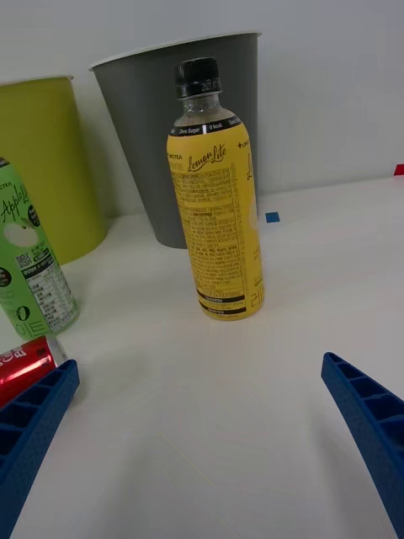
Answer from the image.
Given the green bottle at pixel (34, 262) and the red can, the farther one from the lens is the green bottle.
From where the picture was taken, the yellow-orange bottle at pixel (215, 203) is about 10 inches away.
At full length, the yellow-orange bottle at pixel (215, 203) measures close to 8 inches.
